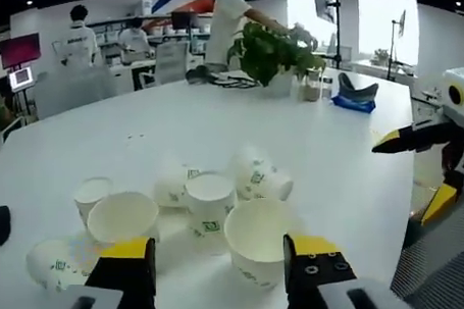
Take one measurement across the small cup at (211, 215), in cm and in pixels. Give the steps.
Actual size ≈ 7.6 cm
Edge pixels: (211, 172), (211, 239)
Apparent size = 239 − 172 = 67 px
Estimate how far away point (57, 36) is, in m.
3.321
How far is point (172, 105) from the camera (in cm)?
79.1
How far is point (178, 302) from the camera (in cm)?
17.2
